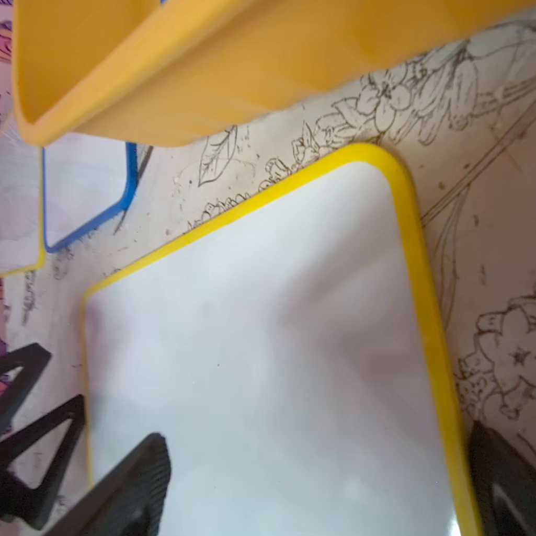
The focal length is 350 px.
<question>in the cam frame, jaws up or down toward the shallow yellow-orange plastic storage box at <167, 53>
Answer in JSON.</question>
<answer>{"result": "up"}</answer>
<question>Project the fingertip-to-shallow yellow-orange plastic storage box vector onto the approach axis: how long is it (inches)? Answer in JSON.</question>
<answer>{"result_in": 0.8}</answer>
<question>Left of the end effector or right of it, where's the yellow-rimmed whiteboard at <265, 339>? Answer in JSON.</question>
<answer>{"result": "left"}</answer>
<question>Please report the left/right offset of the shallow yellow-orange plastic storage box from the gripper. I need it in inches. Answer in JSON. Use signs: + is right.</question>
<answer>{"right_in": -1.3}</answer>
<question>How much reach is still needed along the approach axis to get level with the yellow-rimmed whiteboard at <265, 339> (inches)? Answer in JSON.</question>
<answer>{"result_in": 2.4}</answer>
